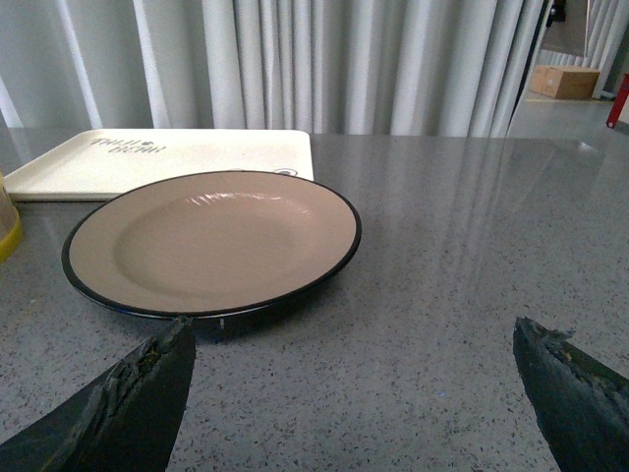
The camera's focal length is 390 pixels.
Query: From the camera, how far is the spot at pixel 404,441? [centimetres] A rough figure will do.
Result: 21 centimetres.
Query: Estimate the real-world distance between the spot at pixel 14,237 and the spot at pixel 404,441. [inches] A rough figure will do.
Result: 15 inches.
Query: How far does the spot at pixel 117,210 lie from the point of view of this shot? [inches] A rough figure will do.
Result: 13 inches.
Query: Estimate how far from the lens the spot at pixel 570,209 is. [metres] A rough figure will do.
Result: 0.46 metres.
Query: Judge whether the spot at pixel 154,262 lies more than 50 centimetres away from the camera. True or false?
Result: False.
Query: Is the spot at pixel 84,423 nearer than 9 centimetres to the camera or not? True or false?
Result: True.
